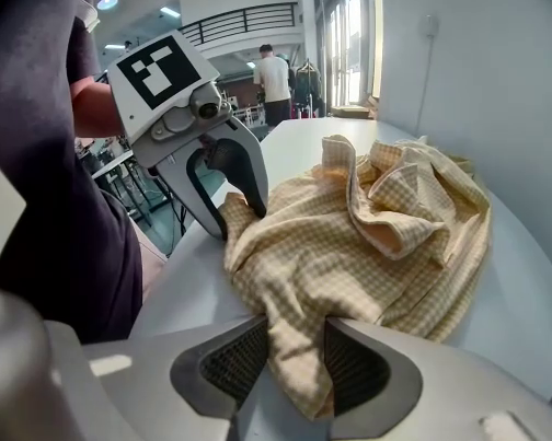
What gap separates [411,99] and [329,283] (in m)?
0.955

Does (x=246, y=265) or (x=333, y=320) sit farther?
(x=246, y=265)

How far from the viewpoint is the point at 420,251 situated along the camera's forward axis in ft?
0.362

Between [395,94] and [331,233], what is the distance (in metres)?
1.023

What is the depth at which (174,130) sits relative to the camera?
0.427 feet

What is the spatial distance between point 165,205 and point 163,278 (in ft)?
7.686

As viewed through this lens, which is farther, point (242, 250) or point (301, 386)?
point (242, 250)

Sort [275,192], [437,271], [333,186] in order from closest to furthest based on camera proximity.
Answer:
1. [437,271]
2. [333,186]
3. [275,192]

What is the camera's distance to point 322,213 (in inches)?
6.13

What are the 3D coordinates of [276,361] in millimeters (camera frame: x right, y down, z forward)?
(-2, 98, 92)

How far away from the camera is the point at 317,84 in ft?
9.064

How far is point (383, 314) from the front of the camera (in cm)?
9.6

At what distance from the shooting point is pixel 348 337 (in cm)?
6.9

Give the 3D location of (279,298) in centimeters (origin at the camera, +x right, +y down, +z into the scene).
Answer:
(0.2, 5.7, 11.4)

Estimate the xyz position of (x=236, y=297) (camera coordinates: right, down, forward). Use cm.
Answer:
(-3.4, 6.2, 12.6)

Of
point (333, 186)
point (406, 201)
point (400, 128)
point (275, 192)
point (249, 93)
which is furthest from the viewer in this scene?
point (249, 93)

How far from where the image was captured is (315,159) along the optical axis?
13.47 inches

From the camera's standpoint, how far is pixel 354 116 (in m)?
0.895

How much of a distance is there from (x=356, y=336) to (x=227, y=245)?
13.0cm

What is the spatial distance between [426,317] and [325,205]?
13.2 cm

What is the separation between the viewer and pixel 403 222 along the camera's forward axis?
0.364ft

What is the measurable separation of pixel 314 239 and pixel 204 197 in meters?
0.112
